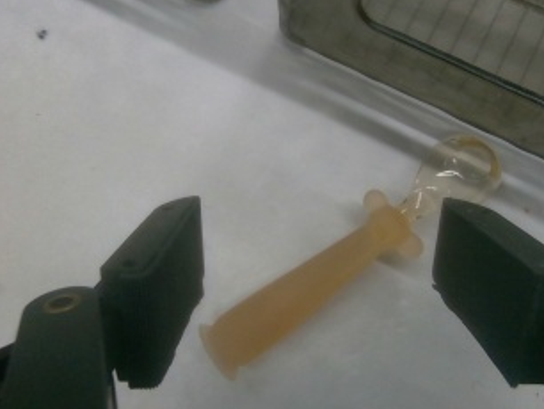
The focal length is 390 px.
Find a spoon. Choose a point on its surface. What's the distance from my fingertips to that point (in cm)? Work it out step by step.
Where the fingertips would meet: pixel (314, 218), depth: about 11.2 cm
Spoon: pixel (461, 169), depth: about 15.0 cm
Forward = object depth - fingertip depth = 15.0 - 11.2 = 3.8 cm
Right of the fingertips: about 6.0 cm
Down from the fingertips: about -1.7 cm
Straight-line distance = sqrt(forward^2 + right^2 + down^2) = sqrt(3.8^2 + 6.0^2 + (-1.7)^2) = 7.3 cm
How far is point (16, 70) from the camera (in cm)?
16.9
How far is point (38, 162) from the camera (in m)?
0.16
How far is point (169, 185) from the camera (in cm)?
15.4
